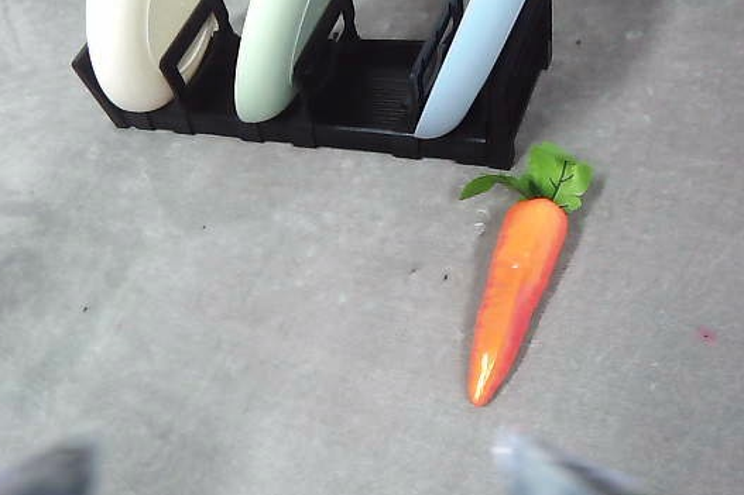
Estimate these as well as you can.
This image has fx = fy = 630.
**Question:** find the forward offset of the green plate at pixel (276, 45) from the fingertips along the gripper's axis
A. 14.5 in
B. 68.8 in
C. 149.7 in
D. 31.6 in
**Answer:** A

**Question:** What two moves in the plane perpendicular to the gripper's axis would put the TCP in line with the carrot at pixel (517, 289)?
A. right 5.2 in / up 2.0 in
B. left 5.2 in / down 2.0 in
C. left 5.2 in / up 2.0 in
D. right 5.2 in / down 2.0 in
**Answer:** D

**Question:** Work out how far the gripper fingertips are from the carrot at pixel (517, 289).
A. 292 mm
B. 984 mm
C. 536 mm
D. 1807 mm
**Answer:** A

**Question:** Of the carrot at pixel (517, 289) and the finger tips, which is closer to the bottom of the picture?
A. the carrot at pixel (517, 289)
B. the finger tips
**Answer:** B

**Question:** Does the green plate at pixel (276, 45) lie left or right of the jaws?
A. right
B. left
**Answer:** B

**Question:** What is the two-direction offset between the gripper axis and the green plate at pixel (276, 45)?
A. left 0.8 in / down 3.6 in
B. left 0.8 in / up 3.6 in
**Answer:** B

